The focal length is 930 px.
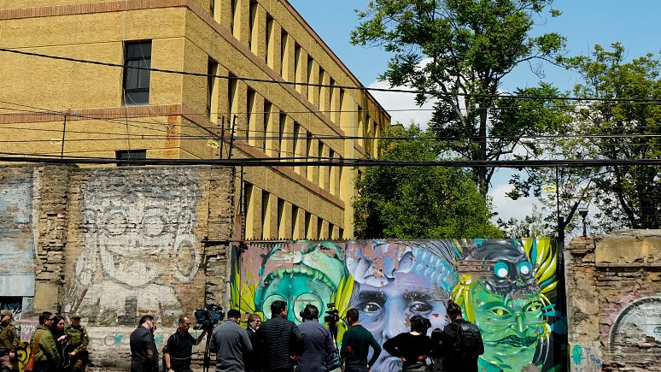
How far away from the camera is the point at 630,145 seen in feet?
134

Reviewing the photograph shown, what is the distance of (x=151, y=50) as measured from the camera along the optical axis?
3116 centimetres

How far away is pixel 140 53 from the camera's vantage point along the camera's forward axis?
1237 inches

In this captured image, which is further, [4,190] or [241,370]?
[4,190]

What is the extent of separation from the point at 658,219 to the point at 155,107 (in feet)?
75.0

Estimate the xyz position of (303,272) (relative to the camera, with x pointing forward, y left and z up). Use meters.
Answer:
(21.64, 0.62, -1.98)

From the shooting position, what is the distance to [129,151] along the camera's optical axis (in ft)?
102

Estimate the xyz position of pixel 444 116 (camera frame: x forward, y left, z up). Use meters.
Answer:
(44.64, -5.45, 3.32)

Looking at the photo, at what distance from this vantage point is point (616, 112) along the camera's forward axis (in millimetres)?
41736

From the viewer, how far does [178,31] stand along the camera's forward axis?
3090 centimetres

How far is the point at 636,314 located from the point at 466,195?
1076 inches

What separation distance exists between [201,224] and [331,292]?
3.78 metres

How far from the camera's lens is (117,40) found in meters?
31.4

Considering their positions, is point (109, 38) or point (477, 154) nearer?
point (109, 38)

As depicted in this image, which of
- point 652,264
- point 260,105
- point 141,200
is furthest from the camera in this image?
point 260,105

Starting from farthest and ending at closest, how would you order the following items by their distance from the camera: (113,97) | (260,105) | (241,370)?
(260,105)
(113,97)
(241,370)

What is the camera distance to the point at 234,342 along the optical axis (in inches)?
558

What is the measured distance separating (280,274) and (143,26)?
12999 mm

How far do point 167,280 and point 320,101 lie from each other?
2796cm

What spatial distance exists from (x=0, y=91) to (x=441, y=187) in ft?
73.2

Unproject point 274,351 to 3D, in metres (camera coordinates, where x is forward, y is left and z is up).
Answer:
(13.92, 0.83, -2.43)

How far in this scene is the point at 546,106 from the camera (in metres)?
43.7

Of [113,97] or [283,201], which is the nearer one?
[113,97]
